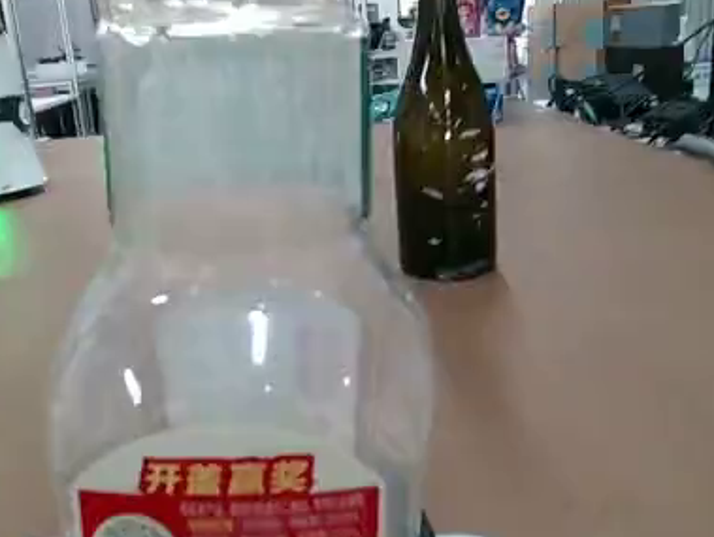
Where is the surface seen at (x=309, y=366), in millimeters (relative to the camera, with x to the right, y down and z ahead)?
(-6, 13, 97)

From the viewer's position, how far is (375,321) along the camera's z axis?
104 mm

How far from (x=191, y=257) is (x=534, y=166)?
97.4cm

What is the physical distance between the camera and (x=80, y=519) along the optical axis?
93 mm

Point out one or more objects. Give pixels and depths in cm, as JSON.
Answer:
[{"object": "drink", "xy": [245, 343], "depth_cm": 9.6}]

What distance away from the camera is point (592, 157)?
41.44 inches

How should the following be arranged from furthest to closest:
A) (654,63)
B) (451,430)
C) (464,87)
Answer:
(654,63), (464,87), (451,430)

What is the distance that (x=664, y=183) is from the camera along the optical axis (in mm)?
885

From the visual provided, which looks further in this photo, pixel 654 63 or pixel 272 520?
pixel 654 63

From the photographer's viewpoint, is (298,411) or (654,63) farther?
(654,63)

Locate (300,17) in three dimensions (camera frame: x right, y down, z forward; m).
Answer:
(-0.008, -0.035, 0.099)

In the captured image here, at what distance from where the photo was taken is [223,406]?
9.2 centimetres

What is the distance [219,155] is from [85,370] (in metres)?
0.034

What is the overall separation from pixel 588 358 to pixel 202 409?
1.374 feet

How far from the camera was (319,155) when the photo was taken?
0.103 m

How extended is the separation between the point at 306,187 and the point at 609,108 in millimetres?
1397

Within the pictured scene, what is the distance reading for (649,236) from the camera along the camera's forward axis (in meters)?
0.702

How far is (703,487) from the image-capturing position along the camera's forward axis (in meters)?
0.350
